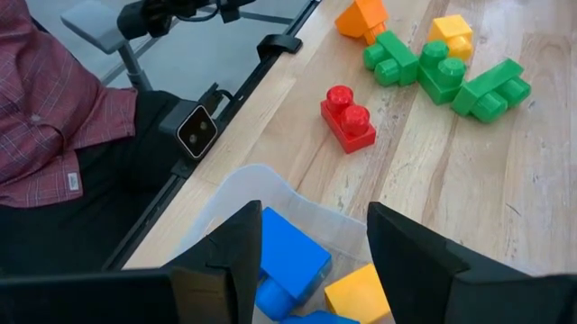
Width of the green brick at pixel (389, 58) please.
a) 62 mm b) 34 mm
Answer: a)
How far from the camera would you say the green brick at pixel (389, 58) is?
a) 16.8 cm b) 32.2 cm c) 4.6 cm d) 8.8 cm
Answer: b)
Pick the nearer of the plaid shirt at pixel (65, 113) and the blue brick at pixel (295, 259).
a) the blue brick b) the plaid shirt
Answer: a)
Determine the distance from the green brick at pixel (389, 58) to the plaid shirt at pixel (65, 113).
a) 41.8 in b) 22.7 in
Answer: b)
